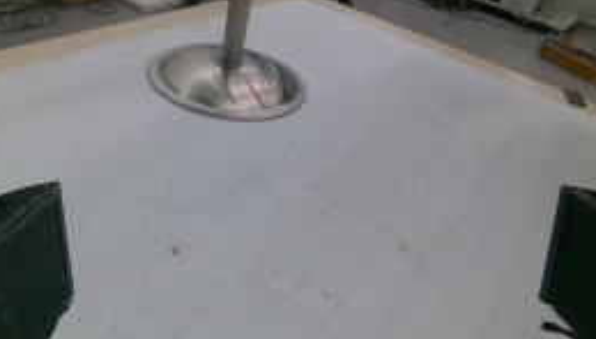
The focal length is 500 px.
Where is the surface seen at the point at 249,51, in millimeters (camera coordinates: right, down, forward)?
(-51, -121, 514)

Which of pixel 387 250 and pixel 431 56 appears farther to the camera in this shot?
pixel 431 56

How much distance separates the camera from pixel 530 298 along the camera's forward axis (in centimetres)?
32.1

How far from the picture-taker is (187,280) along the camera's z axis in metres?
0.268

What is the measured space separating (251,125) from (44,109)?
6.41 inches

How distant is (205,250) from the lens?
11.38 inches

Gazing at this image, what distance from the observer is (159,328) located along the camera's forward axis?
239 mm

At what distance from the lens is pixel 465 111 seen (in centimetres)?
53.2

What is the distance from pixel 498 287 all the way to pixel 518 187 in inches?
5.32

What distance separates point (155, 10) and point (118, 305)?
7.386ft

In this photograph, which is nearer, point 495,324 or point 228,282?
point 228,282

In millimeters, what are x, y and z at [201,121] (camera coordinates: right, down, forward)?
(-80, -40, 405)

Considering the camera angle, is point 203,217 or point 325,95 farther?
point 325,95

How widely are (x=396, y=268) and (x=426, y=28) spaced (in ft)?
9.509

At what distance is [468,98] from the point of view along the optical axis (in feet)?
1.845

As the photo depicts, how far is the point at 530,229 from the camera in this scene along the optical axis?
0.384 m

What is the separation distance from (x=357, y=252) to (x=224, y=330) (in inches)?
4.20

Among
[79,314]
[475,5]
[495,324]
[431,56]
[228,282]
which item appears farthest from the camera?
[475,5]

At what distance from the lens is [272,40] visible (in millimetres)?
584

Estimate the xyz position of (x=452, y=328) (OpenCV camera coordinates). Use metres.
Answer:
(0.085, 0.089, 0.285)

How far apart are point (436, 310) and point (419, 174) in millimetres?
141

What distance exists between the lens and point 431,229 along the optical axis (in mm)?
356

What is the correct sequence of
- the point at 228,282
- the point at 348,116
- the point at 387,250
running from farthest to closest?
the point at 348,116, the point at 387,250, the point at 228,282
